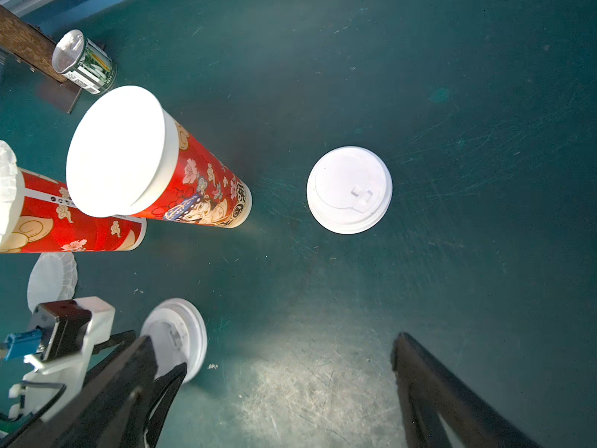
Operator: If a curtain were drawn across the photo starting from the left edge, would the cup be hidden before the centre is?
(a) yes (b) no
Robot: a
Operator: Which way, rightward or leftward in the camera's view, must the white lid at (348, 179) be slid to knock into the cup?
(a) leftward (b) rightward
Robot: a
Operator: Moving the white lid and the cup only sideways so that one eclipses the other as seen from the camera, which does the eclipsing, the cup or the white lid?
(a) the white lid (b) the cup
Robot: b
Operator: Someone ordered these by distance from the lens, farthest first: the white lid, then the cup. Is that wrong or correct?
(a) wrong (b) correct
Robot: b
